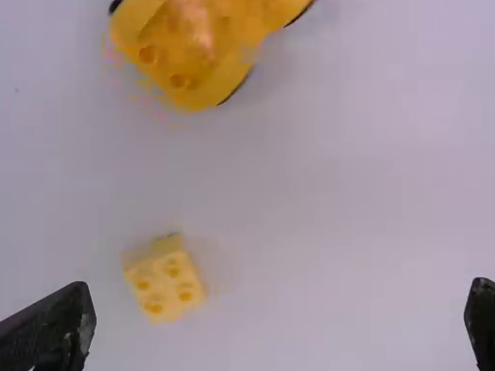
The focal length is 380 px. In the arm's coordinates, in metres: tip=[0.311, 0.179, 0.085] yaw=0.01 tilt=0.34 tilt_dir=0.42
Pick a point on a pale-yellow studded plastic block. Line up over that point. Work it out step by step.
Pale-yellow studded plastic block: at (164, 281)
Spot straight below the gripper: (209, 159)
Error right in the picture ~ -0.031 m
Error up in the picture ~ -0.058 m
Picture right, in the arm's axes = (cos(yaw), sin(yaw)) = (cos(0.01), sin(0.01)) = (1.000, 0.010)
Picture up, in the arm's axes = (-sin(yaw), cos(yaw)) = (-0.010, 1.000)
Move = error right * picture right + error up * picture up = -0.031 * (1.000, 0.010) + (-0.058) * (-0.010, 1.000) = (-0.030, -0.058) m
Target = tip + move = (0.311, 0.179) + (-0.030, -0.058) = (0.281, 0.121) m
Distance to move = sqrt((-0.030)**2 + (-0.058)**2) = 0.065 m
Lined up to begin with (within 0.02 m)? 0.065 >= 0.02, so no
